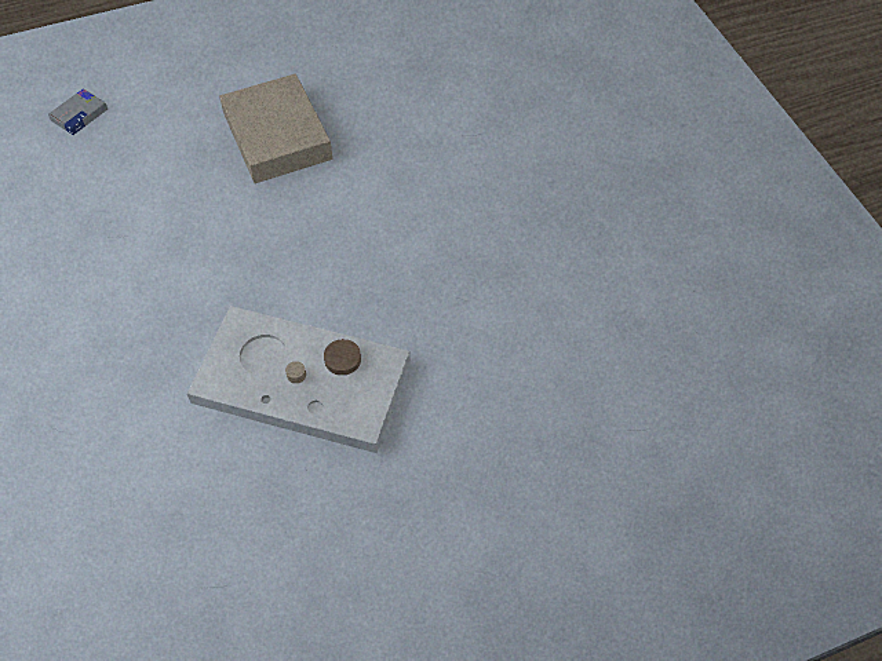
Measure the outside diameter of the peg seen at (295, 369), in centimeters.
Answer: 2
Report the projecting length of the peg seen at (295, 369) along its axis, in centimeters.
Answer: 1
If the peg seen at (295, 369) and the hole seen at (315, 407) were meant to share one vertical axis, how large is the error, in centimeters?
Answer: 4
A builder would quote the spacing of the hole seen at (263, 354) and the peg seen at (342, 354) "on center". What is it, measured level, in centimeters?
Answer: 7
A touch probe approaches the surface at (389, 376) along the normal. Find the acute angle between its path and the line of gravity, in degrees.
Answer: 0
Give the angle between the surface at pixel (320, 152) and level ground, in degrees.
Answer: 89
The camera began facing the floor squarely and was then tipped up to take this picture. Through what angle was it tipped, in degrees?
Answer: 33
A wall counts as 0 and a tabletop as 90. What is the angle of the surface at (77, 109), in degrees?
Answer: 90
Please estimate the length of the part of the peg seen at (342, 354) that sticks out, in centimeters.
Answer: 1
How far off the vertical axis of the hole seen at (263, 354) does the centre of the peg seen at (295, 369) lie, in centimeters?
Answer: 4
